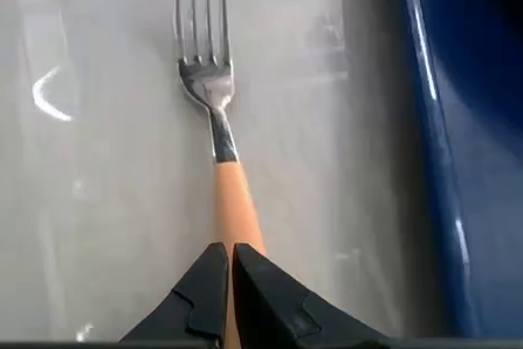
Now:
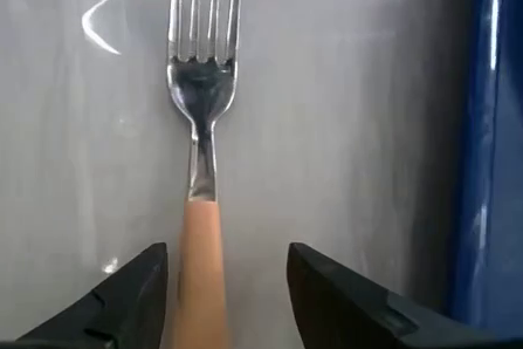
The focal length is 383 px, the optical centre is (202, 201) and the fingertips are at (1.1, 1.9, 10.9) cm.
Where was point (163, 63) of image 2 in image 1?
[172, 63]
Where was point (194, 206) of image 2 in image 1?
[221, 171]
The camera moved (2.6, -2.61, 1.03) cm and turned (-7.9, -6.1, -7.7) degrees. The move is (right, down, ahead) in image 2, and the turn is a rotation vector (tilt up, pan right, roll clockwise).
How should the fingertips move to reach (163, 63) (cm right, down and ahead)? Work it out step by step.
Same point in image 1: (172, 63)
Lens distortion: small
With the camera's turn undone = (172, 63) rotated by (7.9, 6.1, 7.7) degrees = (236, 0)
Shift in x = 236 - 163 = 73 px
Pixels from centre = 236 - 202 = 34 px
Depth = (focal length * move right - pixels from centre * move ahead) / shift = (383 * 2.6 - 34 * 1.03) / 73 = (995.8 - 35.02) / 73 = 960.78 / 73 = 13.2 cm
Right of the camera = (x - centre x) * depth / focal length = (163 - 202) * 13.2 / 383 = -1.3 cm
Down from the camera = (y - centre y) * depth / focal length = (63 - 201) * 13.2 / 383 = -4.8 cm
Offset = (right, down, depth) - fingertips = (-1.3, -4.8, 13.2) - (1.1, 1.9, 10.9) = (-2.4, -6.7, 2.3) cm
Between the fingers? no
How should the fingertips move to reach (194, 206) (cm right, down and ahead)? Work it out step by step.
Same point in image 1: (221, 171)
Lens distortion: small
With the camera's turn undone = (221, 171) rotated by (7.9, 6.1, 7.7) degrees = (271, 122)
Shift in y = 122 - 206 = -84 px
Pixels from centre = 122 - 201 = -79 px
Depth = (focal length * move down - pixels from centre * move ahead) / shift = (383 * (-2.61) - (-79) * 1.03) / (-84) = (-999.63 - (-81.37)) / (-84) = -918.26 / (-84) = 10.9 cm
Right of the camera = (x - centre x) * depth / focal length = (194 - 202) * 10.9 / 383 = -0.2 cm
Down from the camera = (y - centre y) * depth / focal length = (206 - 201) * 10.9 / 383 = 0.1 cm
Offset = (right, down, depth) - fingertips = (-0.2, 0.1, 10.9) - (1.1, 1.9, 10.9) = (-1.3, -1.8, 0.0) cm
Between the fingers? maybe
